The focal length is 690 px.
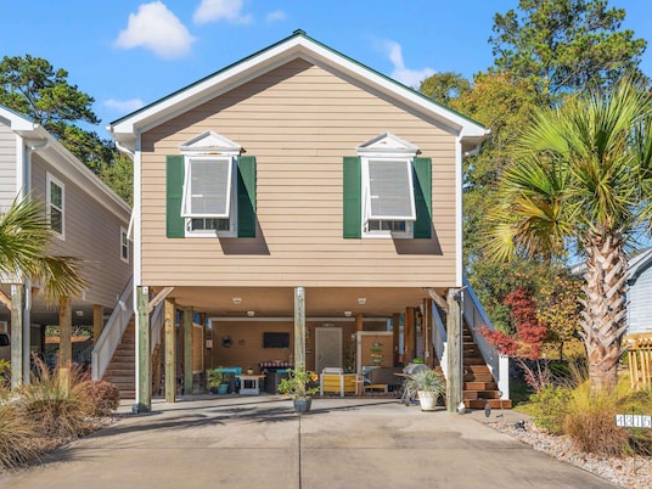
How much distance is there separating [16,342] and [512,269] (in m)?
17.9

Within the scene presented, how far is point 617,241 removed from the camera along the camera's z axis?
11199 mm

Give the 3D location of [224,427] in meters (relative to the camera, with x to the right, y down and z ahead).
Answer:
(-1.75, 3.16, 11.87)

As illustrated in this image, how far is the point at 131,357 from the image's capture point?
18113 millimetres

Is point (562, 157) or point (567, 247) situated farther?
point (567, 247)

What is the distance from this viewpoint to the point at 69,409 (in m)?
10.9

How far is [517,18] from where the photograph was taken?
35652 mm

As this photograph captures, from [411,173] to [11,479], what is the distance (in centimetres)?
922

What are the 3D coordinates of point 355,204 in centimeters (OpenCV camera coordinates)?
(62, -82, 1430)

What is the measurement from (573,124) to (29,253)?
8697mm

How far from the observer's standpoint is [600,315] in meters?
11.0

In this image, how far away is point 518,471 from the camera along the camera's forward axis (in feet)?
28.5

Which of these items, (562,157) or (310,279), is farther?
(310,279)

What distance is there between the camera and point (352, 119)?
14593 millimetres

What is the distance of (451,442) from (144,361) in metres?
6.54

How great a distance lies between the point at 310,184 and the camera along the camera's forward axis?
47.2 ft

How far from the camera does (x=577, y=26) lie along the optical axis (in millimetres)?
34131

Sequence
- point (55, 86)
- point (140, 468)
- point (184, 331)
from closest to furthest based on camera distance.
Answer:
point (140, 468) < point (184, 331) < point (55, 86)

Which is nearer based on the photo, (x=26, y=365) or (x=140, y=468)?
(x=140, y=468)

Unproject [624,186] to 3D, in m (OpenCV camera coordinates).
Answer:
(4.74, -0.92, 11.06)

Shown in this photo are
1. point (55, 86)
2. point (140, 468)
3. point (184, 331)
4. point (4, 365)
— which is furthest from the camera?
point (55, 86)

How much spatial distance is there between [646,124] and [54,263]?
9.84m

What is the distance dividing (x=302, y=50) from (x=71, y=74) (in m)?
29.3
